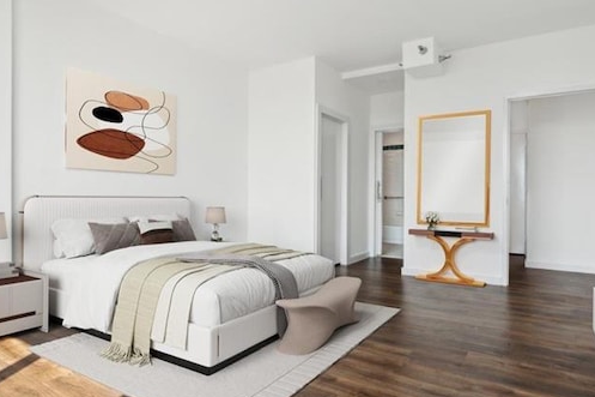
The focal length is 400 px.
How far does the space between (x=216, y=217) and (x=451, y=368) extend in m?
3.22

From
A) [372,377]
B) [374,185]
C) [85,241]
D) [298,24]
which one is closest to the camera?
[372,377]

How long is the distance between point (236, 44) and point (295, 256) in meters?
2.89

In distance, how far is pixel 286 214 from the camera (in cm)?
555

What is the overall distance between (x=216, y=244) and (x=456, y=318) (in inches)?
88.8

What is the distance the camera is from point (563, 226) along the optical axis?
5.49 meters

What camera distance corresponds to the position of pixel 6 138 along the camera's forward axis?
3290 mm

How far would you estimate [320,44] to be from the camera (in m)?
4.85

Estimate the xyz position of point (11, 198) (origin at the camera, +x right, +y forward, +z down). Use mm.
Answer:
(-2326, 3361, -1)

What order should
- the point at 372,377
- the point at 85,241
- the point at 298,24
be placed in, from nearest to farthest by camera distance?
the point at 372,377
the point at 85,241
the point at 298,24

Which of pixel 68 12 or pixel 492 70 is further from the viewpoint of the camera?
pixel 492 70

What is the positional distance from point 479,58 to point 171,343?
15.0ft

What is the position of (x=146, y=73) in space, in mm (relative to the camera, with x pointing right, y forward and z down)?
(-1657, 4492, -1373)

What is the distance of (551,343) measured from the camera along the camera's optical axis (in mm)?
2767

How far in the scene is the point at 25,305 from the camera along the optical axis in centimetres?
302

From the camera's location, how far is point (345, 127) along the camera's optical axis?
606 centimetres

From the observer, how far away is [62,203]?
368cm

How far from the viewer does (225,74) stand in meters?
5.51

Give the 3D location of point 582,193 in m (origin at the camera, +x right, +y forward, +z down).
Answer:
(3.90, 5.37, -0.07)

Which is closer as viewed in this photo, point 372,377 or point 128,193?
point 372,377

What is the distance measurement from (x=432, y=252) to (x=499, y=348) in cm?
245

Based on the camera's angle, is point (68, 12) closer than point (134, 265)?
No

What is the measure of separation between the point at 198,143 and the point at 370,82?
2735 millimetres
